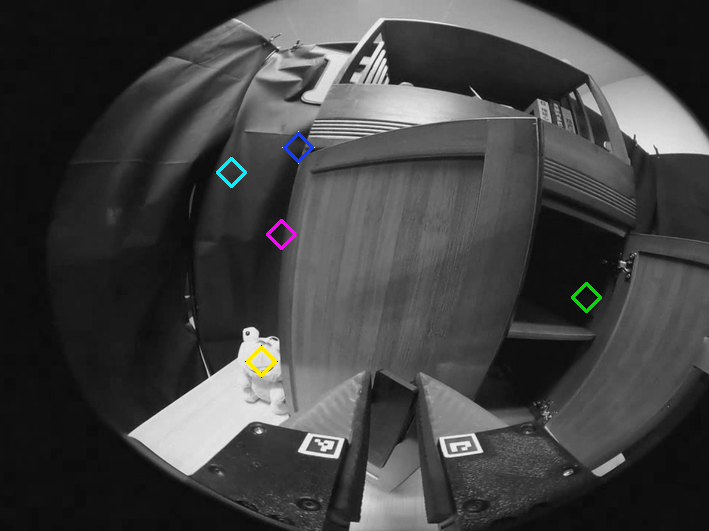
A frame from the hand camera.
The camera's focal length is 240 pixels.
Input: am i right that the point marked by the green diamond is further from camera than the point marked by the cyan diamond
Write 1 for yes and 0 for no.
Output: 0
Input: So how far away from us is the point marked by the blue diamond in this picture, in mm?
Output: It's 588 millimetres away.
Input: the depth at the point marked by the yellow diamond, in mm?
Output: Depth: 436 millimetres.
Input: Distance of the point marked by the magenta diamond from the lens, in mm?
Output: 656 millimetres, roughly.
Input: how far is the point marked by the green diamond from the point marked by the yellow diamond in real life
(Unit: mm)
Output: I'd say 672 millimetres.
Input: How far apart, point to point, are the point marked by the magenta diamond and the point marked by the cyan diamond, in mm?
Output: Somewhere around 257 millimetres.
